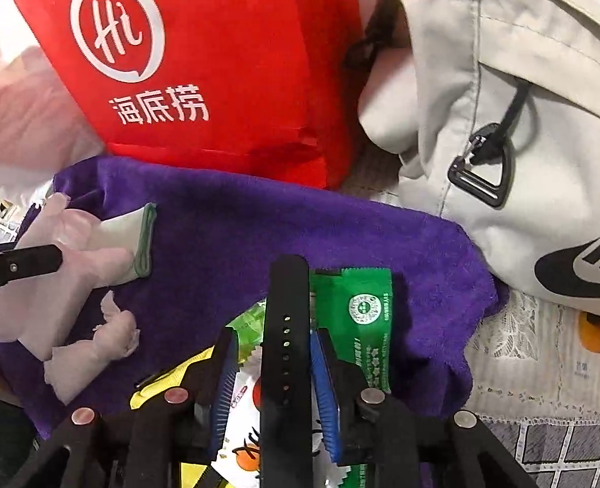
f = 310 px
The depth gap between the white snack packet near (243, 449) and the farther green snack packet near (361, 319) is 4.3cm.
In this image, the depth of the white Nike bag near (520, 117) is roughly 10.5cm.
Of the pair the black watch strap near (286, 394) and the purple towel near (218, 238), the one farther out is the purple towel.
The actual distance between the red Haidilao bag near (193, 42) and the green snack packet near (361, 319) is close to 16.5cm.
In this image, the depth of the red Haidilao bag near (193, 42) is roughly 13.0cm.
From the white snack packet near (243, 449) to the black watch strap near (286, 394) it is 2.9cm.
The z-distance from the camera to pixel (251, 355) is 12.3cm.
